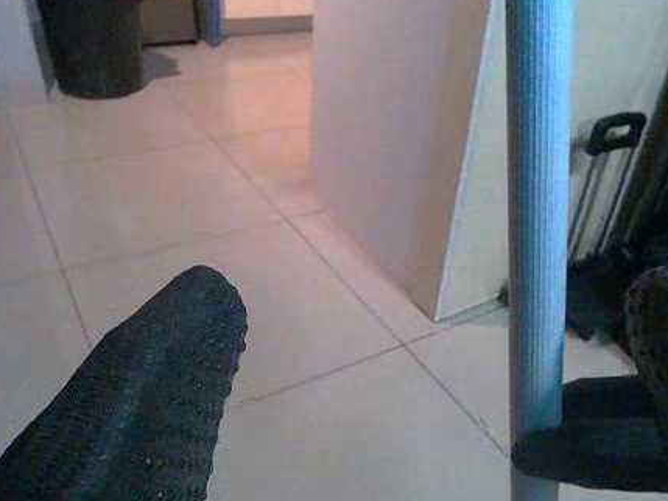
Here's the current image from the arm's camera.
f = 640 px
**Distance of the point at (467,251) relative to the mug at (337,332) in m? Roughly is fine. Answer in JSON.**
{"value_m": null}

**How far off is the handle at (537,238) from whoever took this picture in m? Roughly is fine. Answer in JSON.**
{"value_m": 0.18}

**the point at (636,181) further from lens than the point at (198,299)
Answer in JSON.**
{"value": true}

